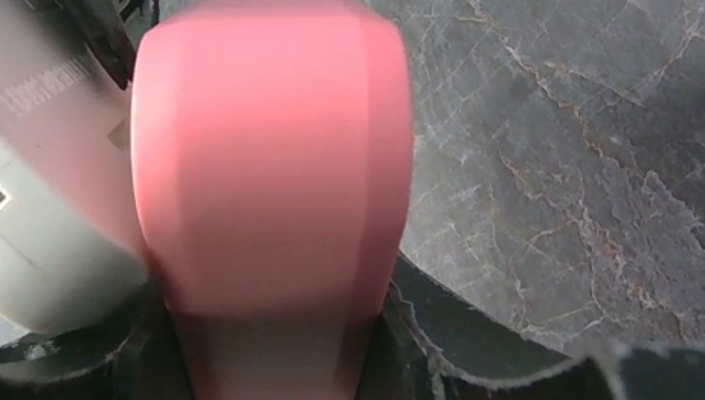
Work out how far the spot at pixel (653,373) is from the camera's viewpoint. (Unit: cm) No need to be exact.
Depth: 4 centimeters.

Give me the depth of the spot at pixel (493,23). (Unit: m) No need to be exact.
Depth: 0.24 meters.

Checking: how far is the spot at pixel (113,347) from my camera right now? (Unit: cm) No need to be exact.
It's roughly 8 centimeters from the lens.

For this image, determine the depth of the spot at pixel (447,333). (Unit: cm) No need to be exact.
That's 8 centimeters.

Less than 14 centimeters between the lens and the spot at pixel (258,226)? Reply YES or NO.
YES

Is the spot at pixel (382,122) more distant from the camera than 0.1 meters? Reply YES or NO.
NO

